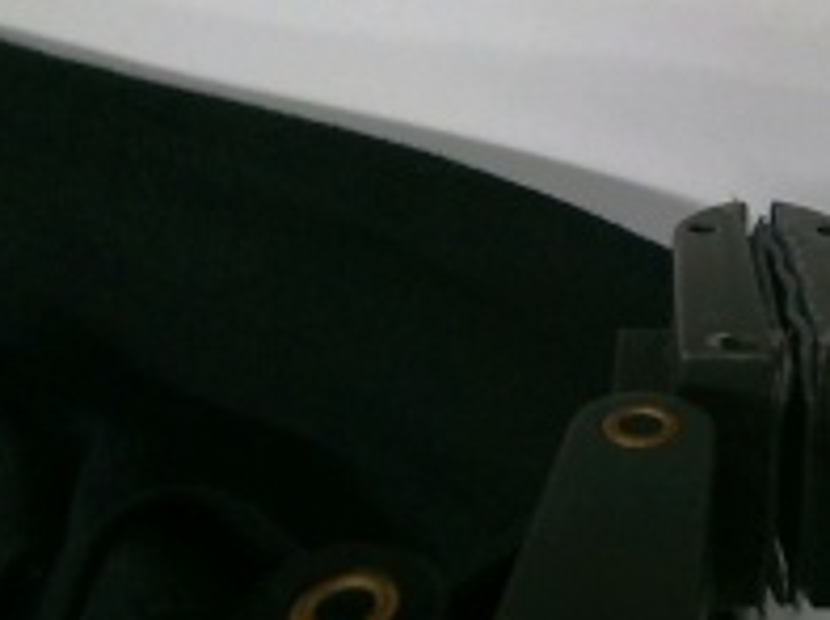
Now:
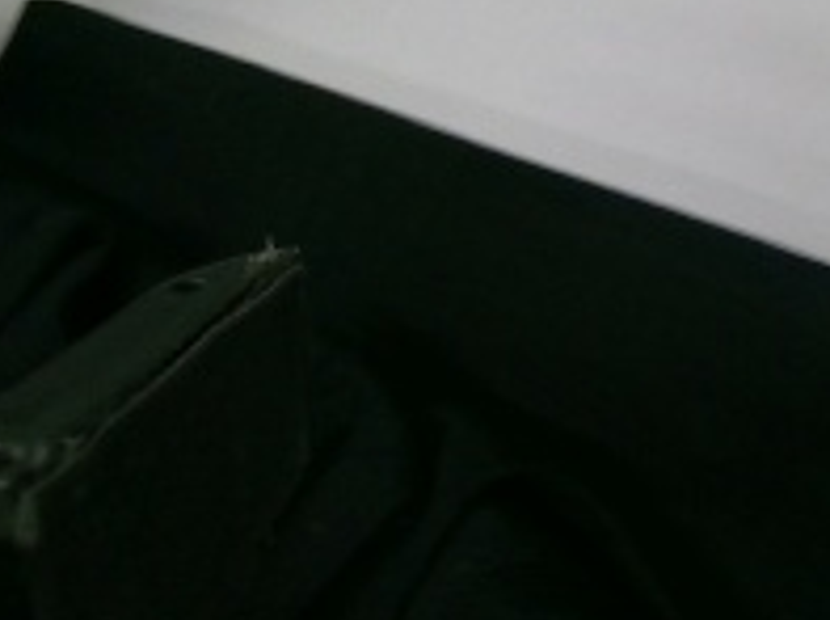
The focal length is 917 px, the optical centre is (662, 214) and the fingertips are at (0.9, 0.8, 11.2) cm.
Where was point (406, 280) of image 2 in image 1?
[63, 264]
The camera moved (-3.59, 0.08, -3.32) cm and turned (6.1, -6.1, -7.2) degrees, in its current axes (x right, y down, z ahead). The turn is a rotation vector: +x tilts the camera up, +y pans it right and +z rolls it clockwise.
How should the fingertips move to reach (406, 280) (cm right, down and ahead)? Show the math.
Same point in image 1: (63, 264)
Lens distortion: small
Without the rotation = (63, 264) rotated by (-6.1, 6.1, 7.2) degrees = (183, 291)
Shift in x = 183 - 406 = -223 px
Pixels from centre = 183 - 662 = -479 px
Depth = (focal length * move right - pixels from centre * move ahead) / shift = (917 * (-3.59) - (-479) * (-3.32)) / (-223) = (-3292.03 - 1590.28) / (-223) = -4882.31 / (-223) = 21.9 cm
Right of the camera = (x - centre x) * depth / focal length = (406 - 662) * 21.9 / 917 = -6.1 cm
Down from the camera = (y - centre y) * depth / focal length = (280 - 214) * 21.9 / 917 = 1.6 cm
From the fingertips = (right, down, depth) - fingertips = (-6.1, 1.6, 21.9) - (0.9, 0.8, 11.2) = (-7.0, 0.8, 10.7) cm
Between the fingers? no
